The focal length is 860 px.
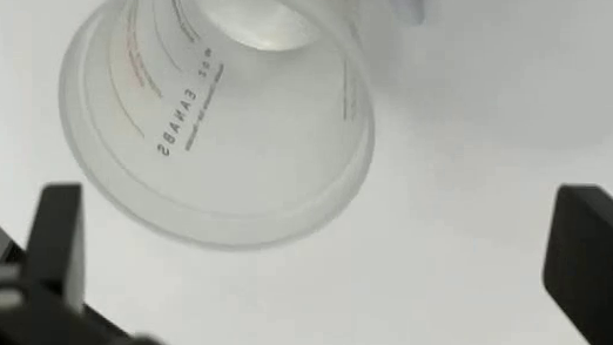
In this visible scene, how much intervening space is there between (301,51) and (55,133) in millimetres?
128

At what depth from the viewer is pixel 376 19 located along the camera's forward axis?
1.146 feet

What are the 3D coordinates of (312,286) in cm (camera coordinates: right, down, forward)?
(0.2, 5.7, 44.1)

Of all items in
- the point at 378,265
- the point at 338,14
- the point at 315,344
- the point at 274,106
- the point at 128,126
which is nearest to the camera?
the point at 338,14

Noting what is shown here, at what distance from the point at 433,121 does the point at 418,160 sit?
0.021m

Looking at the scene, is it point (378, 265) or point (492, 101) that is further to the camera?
point (378, 265)

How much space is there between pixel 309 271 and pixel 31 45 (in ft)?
0.573

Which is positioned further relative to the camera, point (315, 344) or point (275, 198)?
point (315, 344)

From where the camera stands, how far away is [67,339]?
103 millimetres

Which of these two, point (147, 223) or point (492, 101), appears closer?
point (147, 223)

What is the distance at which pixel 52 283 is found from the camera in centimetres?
12.1

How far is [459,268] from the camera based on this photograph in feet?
1.380

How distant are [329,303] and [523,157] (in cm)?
12.5

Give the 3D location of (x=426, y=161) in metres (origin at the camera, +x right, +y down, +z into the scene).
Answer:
(0.050, -0.005, 0.387)

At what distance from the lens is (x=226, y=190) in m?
0.301

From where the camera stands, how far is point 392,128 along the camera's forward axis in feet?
1.243

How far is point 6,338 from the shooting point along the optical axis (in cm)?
10.4

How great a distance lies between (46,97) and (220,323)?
0.158m

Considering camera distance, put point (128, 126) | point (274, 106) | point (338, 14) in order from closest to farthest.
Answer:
point (338, 14)
point (128, 126)
point (274, 106)

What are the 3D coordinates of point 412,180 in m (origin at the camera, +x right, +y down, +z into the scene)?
(0.045, 0.003, 0.394)

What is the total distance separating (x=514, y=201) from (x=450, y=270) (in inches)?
1.93

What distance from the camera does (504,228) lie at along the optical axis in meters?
0.404

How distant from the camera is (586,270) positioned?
15.8cm
